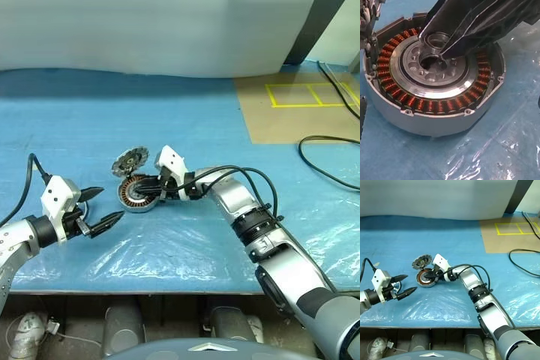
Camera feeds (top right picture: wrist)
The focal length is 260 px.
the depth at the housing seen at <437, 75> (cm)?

16.5

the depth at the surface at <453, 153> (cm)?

15.8

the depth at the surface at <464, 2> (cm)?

17.6

